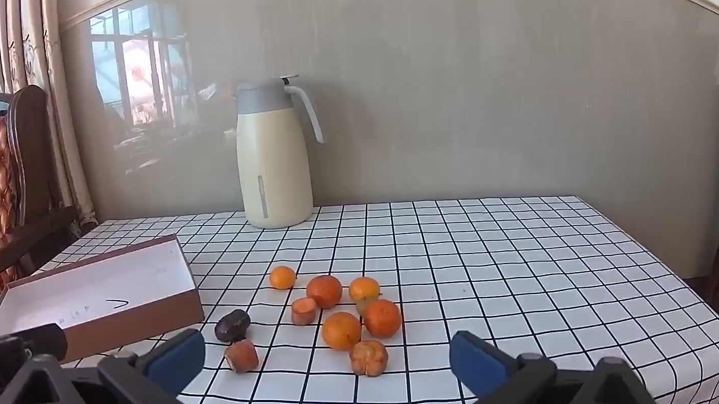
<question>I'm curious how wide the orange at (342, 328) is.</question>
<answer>around 0.040 metres</answer>
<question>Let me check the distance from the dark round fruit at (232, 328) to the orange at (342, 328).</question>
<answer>around 0.118 metres</answer>
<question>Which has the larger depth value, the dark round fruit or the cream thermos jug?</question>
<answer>the cream thermos jug</answer>
